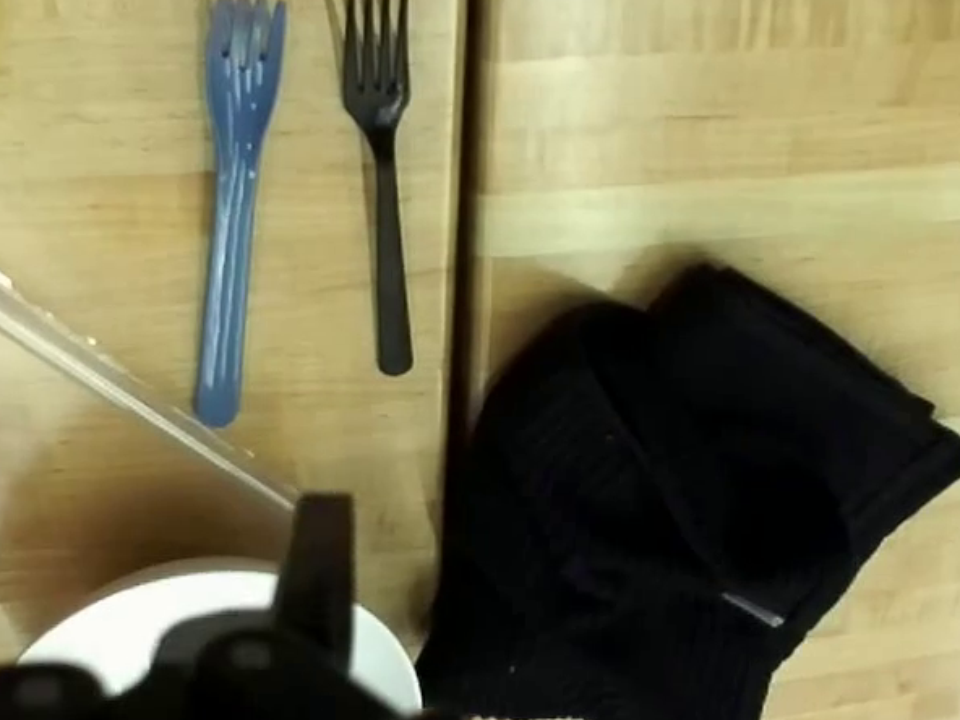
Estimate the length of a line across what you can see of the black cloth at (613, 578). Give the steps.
True size: about 23.0 cm
Opposite edges: (504, 719), (815, 320)
Size in the image = sqrt((815 - 504)^2 + (719 - 320)^2) = 506 px
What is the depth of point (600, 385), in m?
0.466
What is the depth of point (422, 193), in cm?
46.6
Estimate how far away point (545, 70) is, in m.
0.455
